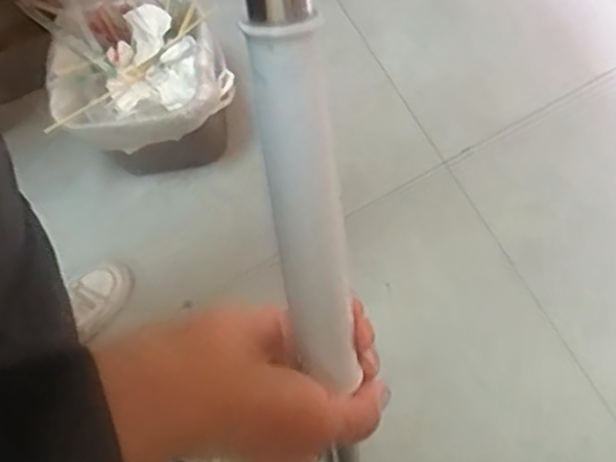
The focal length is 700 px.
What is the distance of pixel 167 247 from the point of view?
1243 mm

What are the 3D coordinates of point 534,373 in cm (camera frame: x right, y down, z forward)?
(35.6, 22.1, 110.3)

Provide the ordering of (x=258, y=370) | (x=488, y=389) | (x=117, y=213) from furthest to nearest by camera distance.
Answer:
(x=117, y=213)
(x=488, y=389)
(x=258, y=370)

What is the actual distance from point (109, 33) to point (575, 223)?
2.738 feet

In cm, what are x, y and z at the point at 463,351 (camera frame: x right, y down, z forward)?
(24.9, 18.7, 112.7)

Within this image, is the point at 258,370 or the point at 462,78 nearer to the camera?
the point at 258,370

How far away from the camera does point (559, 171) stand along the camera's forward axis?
119.7 cm

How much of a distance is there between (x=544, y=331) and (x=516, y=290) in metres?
0.08

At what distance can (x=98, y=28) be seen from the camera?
3.878 ft

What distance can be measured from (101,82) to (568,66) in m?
0.85

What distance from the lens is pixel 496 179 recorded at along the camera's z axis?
121.5 centimetres

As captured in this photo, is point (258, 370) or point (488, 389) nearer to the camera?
point (258, 370)

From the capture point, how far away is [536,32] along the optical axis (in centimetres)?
133.9

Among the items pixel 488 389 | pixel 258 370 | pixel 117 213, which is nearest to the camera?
pixel 258 370

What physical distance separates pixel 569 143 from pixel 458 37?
0.32 meters

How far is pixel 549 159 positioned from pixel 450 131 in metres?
0.19

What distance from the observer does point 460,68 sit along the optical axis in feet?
4.31

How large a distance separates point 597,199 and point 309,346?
0.97 metres

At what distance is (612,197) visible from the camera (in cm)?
116.5

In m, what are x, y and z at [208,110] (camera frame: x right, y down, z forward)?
(-0.146, -0.188, 1.105)

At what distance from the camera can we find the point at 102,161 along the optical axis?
4.202ft

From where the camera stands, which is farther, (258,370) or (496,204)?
(496,204)

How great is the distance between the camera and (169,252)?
123.9 cm
